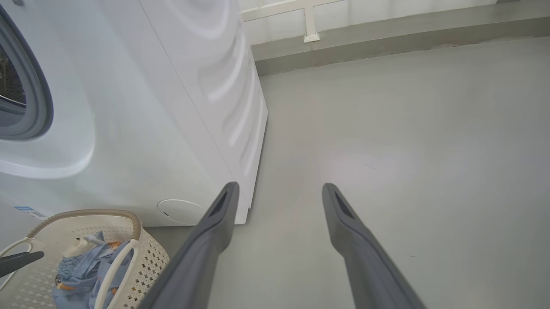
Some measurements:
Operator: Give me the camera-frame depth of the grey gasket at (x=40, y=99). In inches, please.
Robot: 10.0 inches
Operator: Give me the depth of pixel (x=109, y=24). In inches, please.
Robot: 6.8 inches
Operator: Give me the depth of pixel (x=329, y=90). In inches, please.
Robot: 28.8 inches
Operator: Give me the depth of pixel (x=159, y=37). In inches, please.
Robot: 9.0 inches
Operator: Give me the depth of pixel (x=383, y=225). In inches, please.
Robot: 14.8 inches
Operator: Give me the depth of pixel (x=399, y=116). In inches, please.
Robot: 22.0 inches
